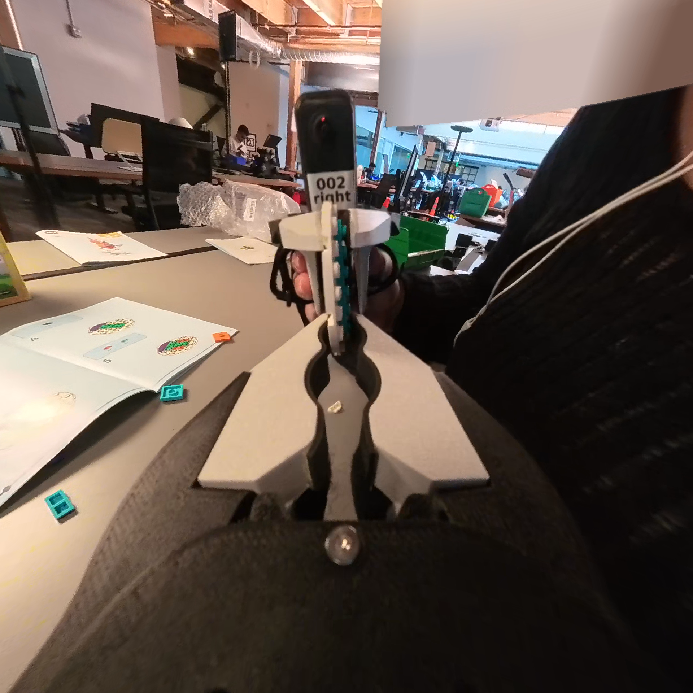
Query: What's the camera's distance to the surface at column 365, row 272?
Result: roughly 6.4 inches
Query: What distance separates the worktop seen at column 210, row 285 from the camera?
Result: roughly 17.9 inches
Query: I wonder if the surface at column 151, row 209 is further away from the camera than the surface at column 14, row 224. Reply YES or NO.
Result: NO
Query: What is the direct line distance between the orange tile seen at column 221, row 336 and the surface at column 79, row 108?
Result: roughly 287.4 inches
